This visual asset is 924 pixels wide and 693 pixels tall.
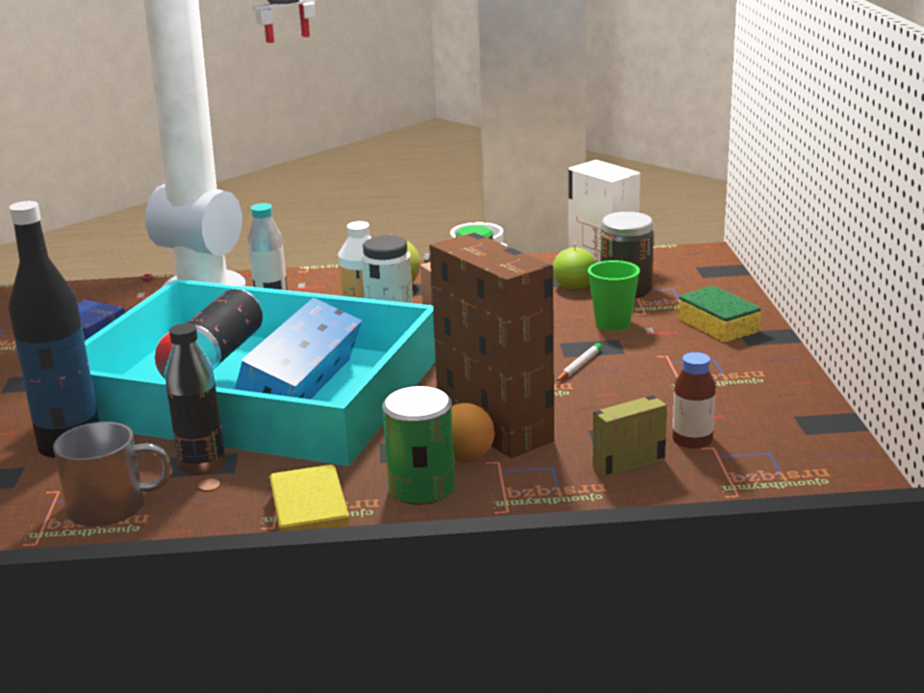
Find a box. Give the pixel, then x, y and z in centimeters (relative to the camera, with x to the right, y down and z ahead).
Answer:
(300, 353), at (-20.0, 0.9, 153.6)

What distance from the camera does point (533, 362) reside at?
4.581ft

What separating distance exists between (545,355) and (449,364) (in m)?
0.134

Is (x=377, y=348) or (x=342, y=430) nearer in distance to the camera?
(x=342, y=430)

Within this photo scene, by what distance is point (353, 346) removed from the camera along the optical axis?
1.665 metres

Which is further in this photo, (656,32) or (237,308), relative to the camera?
(656,32)

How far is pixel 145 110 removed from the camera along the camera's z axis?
4.670 meters

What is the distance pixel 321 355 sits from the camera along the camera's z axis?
60.91 inches

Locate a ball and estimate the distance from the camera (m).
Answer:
(471, 432), 1.386 m

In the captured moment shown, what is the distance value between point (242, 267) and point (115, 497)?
284.4cm

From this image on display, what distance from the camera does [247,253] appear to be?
166.38 inches

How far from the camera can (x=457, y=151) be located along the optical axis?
17.252ft

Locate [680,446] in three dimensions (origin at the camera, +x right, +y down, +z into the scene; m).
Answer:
(0.254, 0.116, 1.438)

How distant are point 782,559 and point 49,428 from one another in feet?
2.873

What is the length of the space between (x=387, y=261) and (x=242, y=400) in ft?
1.154

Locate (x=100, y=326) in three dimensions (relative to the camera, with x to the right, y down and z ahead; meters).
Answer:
(-0.516, -0.028, 1.770)

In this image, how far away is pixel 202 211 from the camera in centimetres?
176.2

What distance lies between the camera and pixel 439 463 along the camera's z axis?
52.20 inches

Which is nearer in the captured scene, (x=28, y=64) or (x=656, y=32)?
(x=28, y=64)
